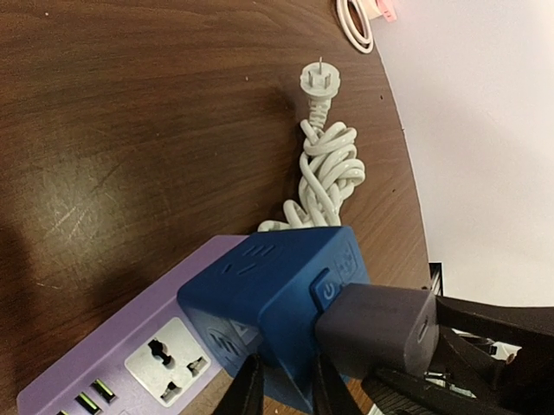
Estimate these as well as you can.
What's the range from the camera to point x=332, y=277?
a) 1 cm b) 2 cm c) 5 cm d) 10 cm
d
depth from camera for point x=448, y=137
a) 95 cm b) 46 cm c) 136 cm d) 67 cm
b
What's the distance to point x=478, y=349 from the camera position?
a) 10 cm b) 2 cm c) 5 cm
a
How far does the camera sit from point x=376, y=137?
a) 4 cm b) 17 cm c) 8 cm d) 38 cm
d
